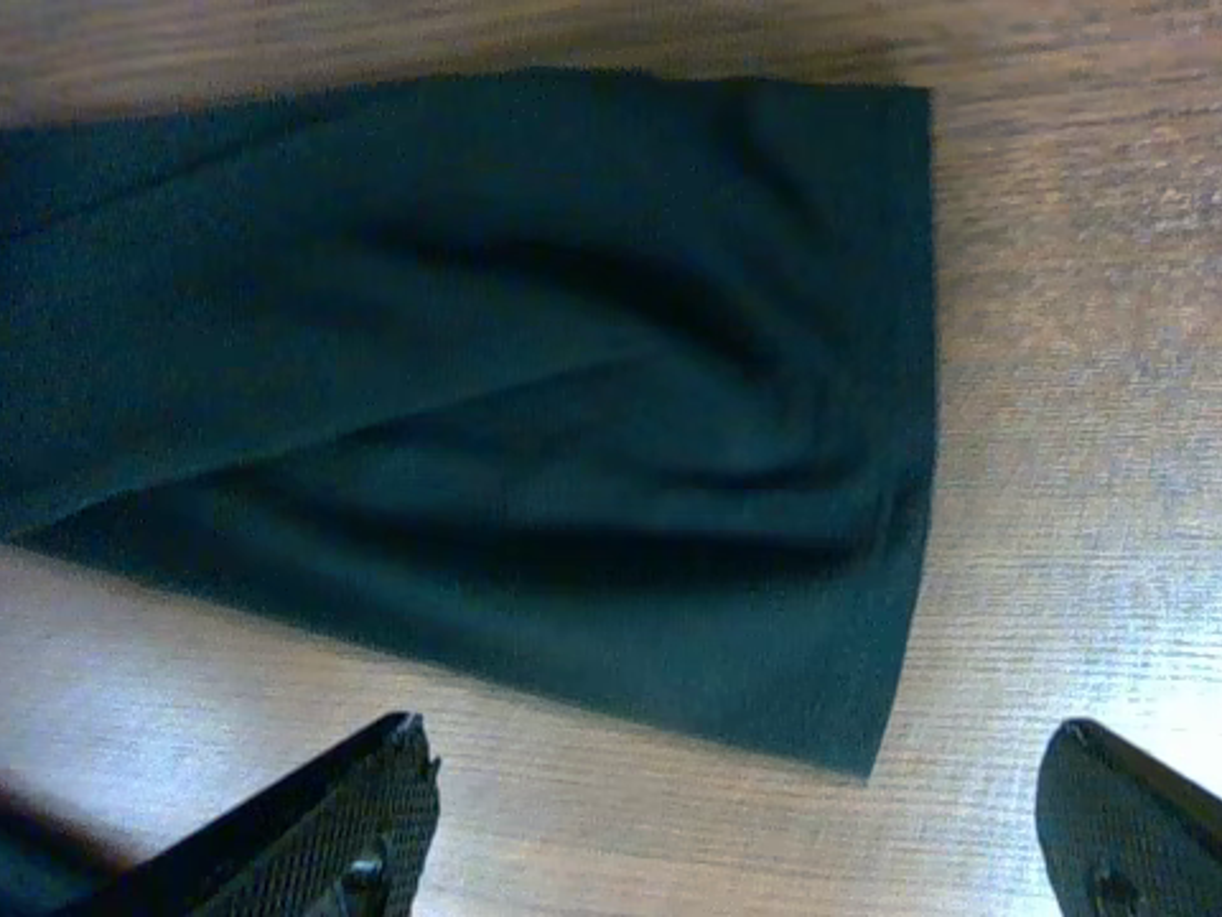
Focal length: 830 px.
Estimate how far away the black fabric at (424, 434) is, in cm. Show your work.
Actual size ~ 11.6 cm
Endpoints: (413, 654), (442, 79)
Apparent size = sqrt((442 - 413)**2 + (654 - 79)**2) = 576 px
Depth = focal length * actual size / apparent size = 830 * 11.6 / 576 = 16.7 cm
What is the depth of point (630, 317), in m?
0.153
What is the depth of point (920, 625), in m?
0.152
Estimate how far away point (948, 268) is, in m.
0.140
